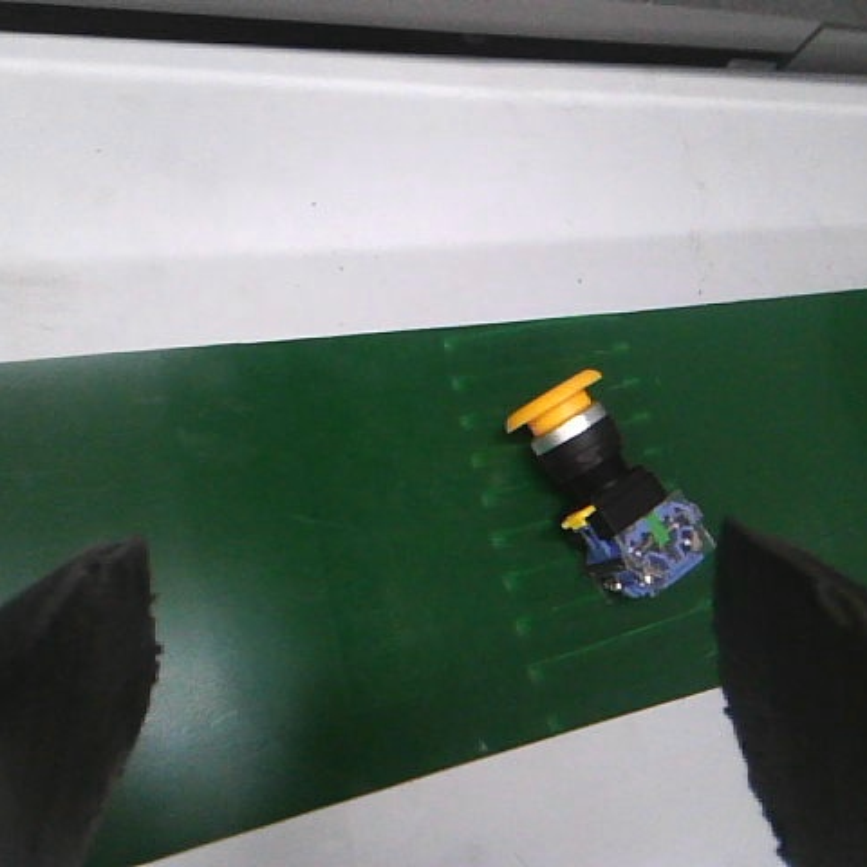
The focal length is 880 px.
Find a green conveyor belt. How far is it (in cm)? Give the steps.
Pixel: (380, 615)
Edge pixels: (416, 332), (453, 764)
Span in the image = √((453 − 416)² + (764 − 332)²) = 434 px
Actual span ≈ 14.7 cm
Depth = focal length × actual span ÷ span in the image = 880 × 14.7 ÷ 434 = 29.8 cm
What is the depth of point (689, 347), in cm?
36.2
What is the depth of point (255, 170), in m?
0.413
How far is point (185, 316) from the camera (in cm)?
37.2
